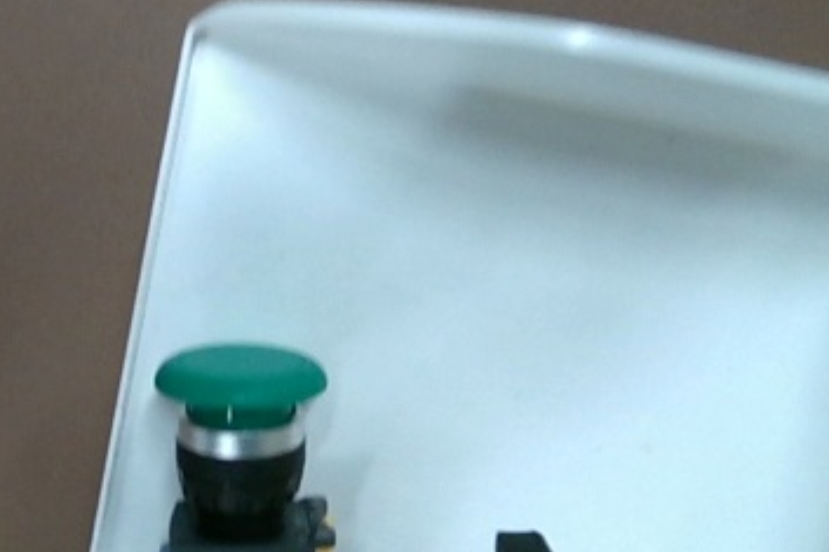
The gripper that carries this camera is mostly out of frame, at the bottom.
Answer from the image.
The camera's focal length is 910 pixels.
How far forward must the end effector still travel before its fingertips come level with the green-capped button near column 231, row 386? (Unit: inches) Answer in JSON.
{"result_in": 1.1}

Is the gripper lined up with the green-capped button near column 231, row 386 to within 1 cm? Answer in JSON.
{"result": false}

